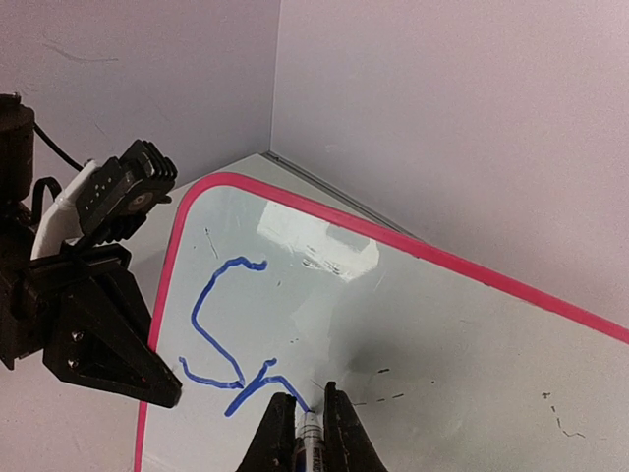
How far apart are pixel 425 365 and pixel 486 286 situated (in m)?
0.04

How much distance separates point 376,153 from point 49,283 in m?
0.52

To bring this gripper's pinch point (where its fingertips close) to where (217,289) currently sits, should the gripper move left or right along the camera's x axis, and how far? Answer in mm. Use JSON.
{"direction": "left", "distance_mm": 43}

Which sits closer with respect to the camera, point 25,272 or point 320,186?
point 25,272

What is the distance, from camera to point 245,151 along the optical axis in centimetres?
70.1

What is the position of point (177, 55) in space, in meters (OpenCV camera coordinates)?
(-0.209, -0.291, 0.463)

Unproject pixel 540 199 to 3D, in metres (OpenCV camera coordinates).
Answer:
(0.323, -0.052, 0.393)

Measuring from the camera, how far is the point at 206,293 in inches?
5.91

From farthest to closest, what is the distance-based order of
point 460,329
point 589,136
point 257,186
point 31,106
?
point 31,106, point 589,136, point 257,186, point 460,329

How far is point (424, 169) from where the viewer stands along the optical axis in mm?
512

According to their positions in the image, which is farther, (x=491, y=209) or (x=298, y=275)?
(x=491, y=209)

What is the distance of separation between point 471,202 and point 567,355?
1.343ft

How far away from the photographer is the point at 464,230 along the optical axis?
50.7 cm

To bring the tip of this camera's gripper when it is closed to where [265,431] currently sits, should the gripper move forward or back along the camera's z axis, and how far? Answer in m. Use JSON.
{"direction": "back", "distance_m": 0.025}

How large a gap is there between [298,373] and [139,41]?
500 mm

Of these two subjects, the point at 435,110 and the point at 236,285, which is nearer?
the point at 236,285

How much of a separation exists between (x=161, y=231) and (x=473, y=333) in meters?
0.48

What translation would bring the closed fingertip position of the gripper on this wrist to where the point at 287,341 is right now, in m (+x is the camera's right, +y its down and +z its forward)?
(-0.011, -0.006, 0.046)

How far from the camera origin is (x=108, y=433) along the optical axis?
0.27 metres

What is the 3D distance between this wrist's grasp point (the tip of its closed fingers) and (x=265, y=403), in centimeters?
6.1

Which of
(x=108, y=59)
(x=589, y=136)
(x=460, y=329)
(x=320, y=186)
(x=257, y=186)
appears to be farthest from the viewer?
(x=320, y=186)

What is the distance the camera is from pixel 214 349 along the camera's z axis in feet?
0.49

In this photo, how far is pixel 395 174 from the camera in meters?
0.56

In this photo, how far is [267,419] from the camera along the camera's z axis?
74 mm

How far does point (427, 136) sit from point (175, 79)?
0.41 metres

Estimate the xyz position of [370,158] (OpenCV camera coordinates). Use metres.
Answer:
(0.110, -0.137, 0.580)

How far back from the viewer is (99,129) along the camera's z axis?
43.0 centimetres
